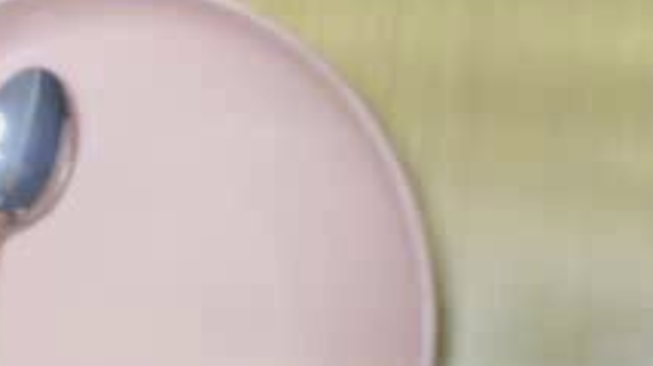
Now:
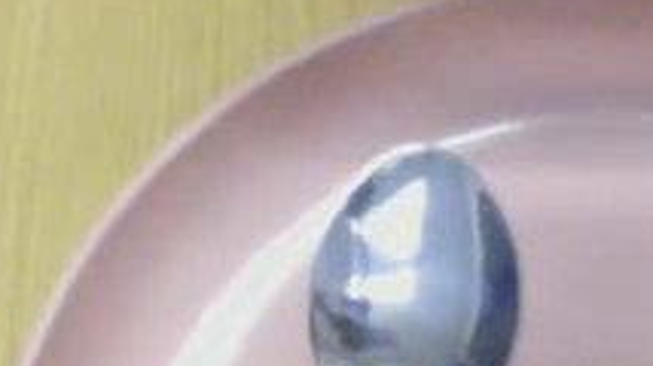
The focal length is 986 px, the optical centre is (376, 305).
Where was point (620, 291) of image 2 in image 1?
[111, 168]
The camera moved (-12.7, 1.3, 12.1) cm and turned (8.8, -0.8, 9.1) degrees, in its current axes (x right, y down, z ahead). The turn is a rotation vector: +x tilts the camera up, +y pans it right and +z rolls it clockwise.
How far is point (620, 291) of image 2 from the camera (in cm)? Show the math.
In image 1: (111, 168)
Lens distortion: too large to triangulate
Depth by eye ≈ 18.0 cm
